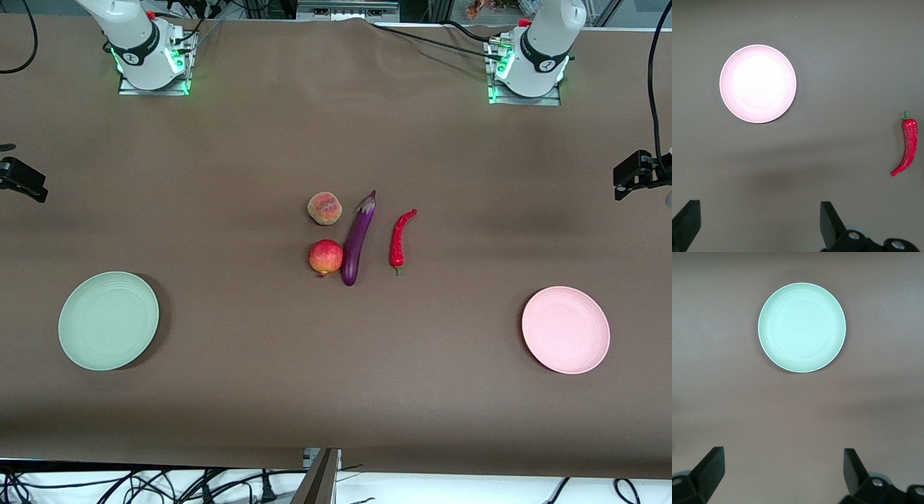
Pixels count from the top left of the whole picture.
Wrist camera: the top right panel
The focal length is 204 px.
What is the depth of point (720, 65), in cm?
53.4
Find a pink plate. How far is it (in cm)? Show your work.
Position in the image: (758, 84)
Edges: (750, 122), (765, 45)
Apparent size = √((765 - 750)² + (122 - 45)²) = 78 px
Actual size ≈ 20.0 cm
Distance from the camera = focal length · actual size / apparent size = 204 · 20.0 / 78 = 52.3 cm
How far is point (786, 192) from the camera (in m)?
0.57
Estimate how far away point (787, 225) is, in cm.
58.8
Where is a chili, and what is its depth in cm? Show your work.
Position in the image: (907, 146)
Edges: (901, 171), (913, 118)
Apparent size = √((913 - 901)² + (171 - 118)²) = 54 px
Actual size ≈ 14.1 cm
Distance from the camera = focal length · actual size / apparent size = 204 · 14.1 / 54 = 53.3 cm
